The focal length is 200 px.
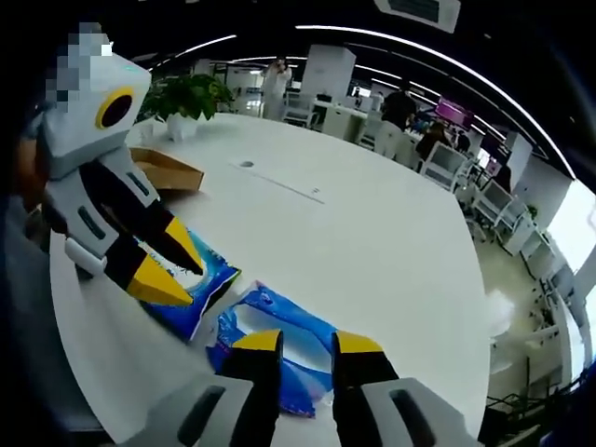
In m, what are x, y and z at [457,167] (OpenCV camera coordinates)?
(1.833, -0.881, 1.761)

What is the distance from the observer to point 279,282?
0.857ft

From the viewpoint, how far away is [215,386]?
1.95 inches

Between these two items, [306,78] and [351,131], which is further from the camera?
[306,78]

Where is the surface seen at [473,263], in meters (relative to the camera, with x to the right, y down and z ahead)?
(0.442, 0.063, 0.382)

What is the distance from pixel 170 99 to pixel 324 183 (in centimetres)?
65.5

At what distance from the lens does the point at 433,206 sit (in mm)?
559

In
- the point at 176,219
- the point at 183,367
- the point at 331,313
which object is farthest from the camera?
the point at 331,313

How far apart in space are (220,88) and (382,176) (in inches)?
28.16

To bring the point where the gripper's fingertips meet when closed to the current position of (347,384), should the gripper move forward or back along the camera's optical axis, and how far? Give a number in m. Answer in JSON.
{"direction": "back", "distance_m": 0.068}

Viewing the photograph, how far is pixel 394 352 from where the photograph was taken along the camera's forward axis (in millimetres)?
208

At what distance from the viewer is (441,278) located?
1.051 feet

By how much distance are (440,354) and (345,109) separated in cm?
345.4

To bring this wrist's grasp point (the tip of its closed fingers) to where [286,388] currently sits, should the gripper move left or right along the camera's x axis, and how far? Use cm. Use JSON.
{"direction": "left", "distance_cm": 2.8}

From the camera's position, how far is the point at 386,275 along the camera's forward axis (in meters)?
0.30

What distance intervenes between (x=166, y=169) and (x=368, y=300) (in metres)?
0.39

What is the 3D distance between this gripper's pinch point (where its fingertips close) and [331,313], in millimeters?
122

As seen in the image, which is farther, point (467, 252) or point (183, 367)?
point (467, 252)

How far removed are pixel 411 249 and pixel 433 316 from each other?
153 mm

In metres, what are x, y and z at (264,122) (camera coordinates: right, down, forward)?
(-0.232, -0.647, 0.934)

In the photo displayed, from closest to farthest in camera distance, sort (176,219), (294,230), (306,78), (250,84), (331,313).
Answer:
(176,219) → (331,313) → (294,230) → (306,78) → (250,84)

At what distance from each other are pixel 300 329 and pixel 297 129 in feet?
3.17

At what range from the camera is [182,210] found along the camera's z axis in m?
0.33

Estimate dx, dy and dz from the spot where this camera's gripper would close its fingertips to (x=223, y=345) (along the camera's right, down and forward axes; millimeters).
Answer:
(-84, 38, 16)

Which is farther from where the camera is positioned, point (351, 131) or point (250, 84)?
point (250, 84)

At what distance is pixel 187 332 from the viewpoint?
0.16 meters

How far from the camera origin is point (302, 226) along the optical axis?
35.3 cm
